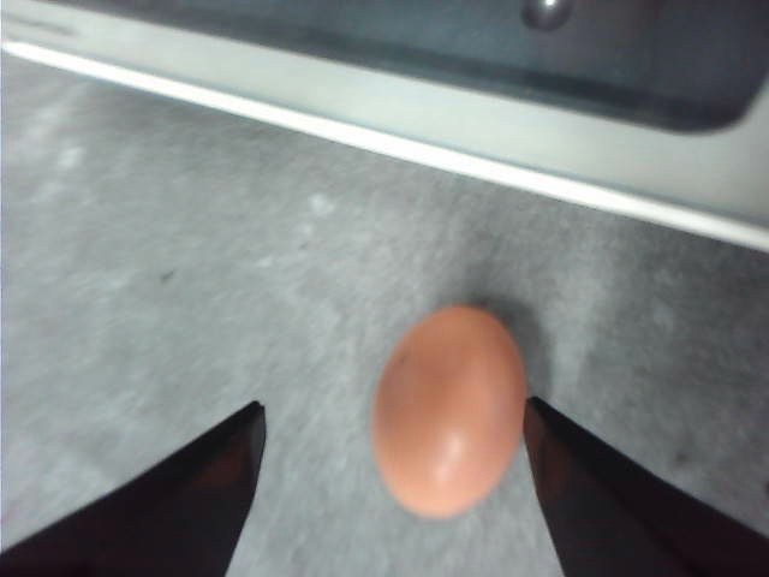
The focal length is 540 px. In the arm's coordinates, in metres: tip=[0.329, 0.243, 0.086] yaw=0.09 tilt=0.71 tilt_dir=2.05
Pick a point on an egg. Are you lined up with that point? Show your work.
Egg: at (449, 397)
Where the gripper would land, going straight down: (422, 421)
Error right in the image ≈ 0.008 m
Error up in the image ≈ 0.005 m
Image right, in the arm's axes = (cos(yaw), sin(yaw)) = (cos(0.09), sin(0.09)) = (0.996, 0.090)
Image up, in the arm's axes = (-sin(yaw), cos(yaw)) = (-0.090, 0.996)
Move = error right · image right + error up · image up = 0.008 · (0.996, 0.090) + 0.005 · (-0.090, 0.996) = (0.008, 0.006) m
Target = tip + move = (0.329, 0.243) + (0.008, 0.006) = (0.337, 0.249) m
Distance to move = √(0.008² + 0.006²) = 0.010 m
Lined up (within 0.02 m)? 0.010 < 0.02, so yes
